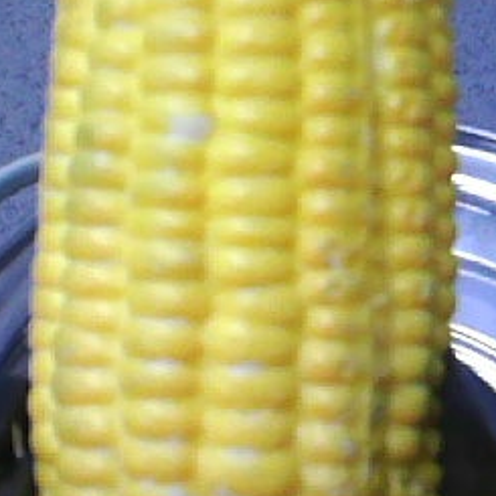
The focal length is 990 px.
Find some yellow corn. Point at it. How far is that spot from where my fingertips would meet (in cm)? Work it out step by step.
Where the fingertips would meet: at (240, 448), depth ≈ 11.7 cm
Yellow corn: at (245, 264), depth ≈ 9.1 cm
Forward = object depth - fingertip depth = 9.1 - 11.7 = -2.6 cm
Right of the fingertips ≈ 0.0 cm
Down from the fingertips ≈ -2.4 cm
Distance = √(forward² + right² + down²) = √((-2.6)² + 0.0² + (-2.4)²) = 3.5 cm
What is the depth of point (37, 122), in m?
0.536
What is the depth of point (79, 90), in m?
0.099
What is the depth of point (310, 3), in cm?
9.5
